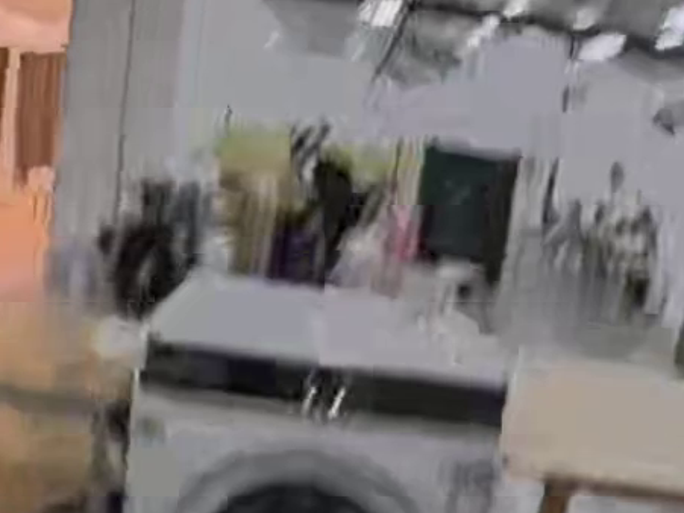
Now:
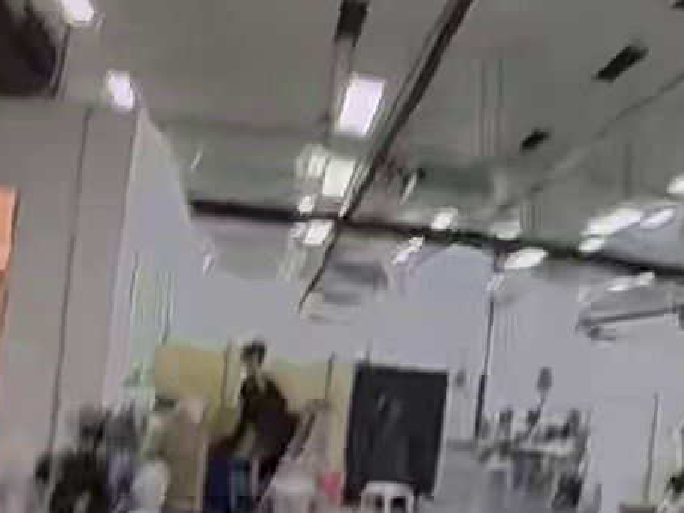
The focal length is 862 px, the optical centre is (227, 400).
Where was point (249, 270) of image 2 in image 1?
[316, 48]
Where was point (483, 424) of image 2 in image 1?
[552, 213]
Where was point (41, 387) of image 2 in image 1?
[103, 160]
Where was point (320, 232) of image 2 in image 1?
[390, 12]
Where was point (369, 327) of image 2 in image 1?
[439, 108]
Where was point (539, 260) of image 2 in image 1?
[616, 49]
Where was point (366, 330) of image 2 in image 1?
[435, 111]
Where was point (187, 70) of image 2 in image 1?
out of view
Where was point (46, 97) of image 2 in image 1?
out of view
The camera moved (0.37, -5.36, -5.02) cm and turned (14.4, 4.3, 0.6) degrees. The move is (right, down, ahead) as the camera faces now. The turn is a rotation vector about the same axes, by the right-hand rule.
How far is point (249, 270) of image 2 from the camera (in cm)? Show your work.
Match in image 1: (316, 48)
Lens distortion: too large to triangulate
Depth ≈ 905.0 cm
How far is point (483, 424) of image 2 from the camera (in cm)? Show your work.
Match in image 1: (552, 213)
Lens distortion: too large to triangulate
Depth ≈ 818.9 cm
